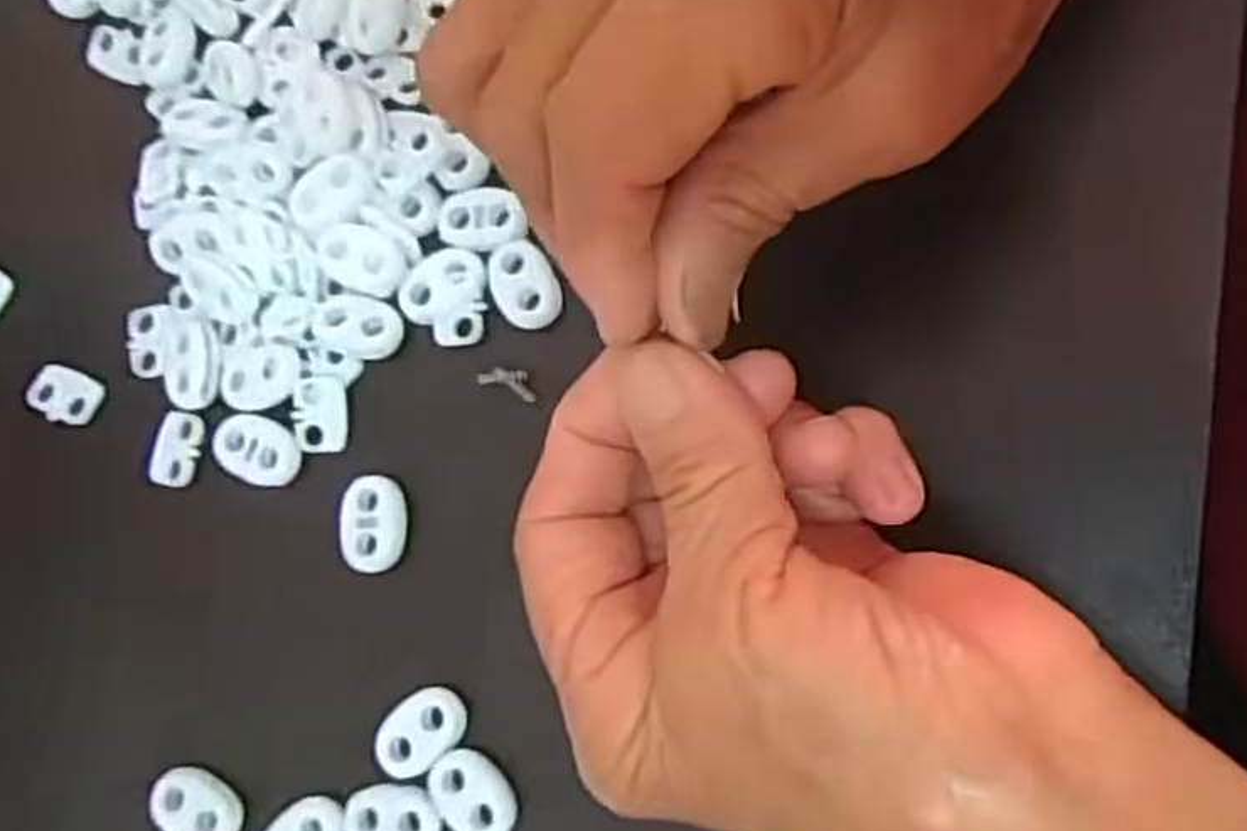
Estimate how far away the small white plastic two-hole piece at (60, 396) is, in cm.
28.8
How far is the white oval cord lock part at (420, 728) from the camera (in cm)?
25.4
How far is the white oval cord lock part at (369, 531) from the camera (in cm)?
26.8
